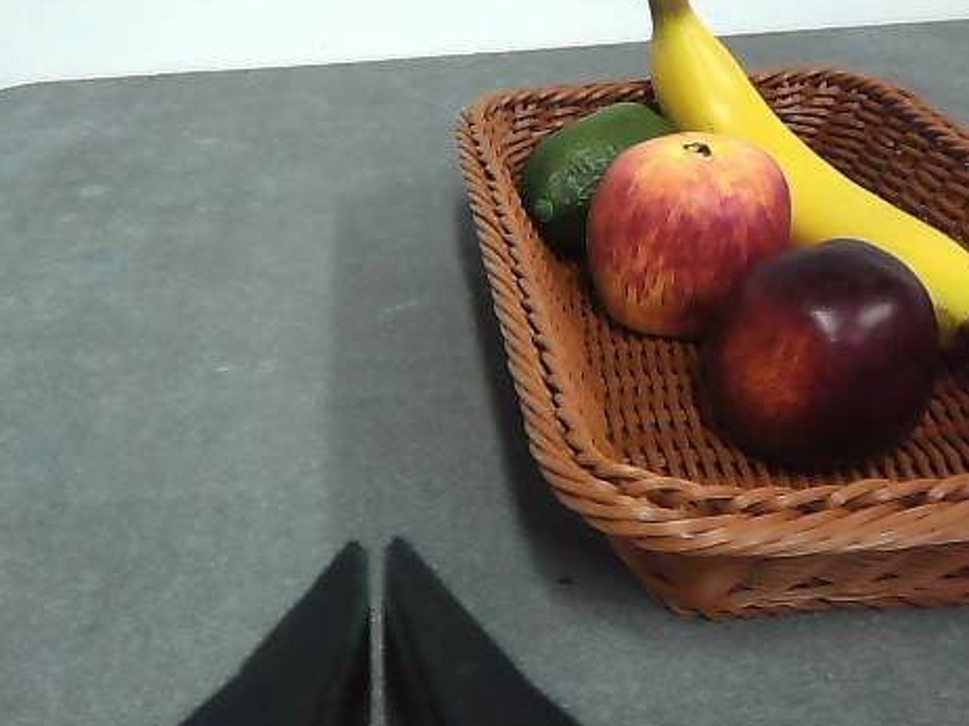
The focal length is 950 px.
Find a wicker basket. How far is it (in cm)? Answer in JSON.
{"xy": [727, 536], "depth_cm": 20.5}
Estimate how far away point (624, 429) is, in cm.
31.1
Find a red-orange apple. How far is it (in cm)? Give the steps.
Location: (689, 208)
Edges: (688, 132), (688, 335)
Apparent size = 335 - 132 = 203 px
Real size ≈ 7.2 cm
Depth = focal length · real size / apparent size = 950 · 7.2 / 203 = 33.7 cm
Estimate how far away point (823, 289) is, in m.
0.262
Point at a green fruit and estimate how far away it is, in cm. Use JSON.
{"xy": [568, 162], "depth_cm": 38.6}
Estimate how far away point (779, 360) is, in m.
0.262
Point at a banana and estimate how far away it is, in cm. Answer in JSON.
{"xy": [704, 88], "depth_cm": 39.4}
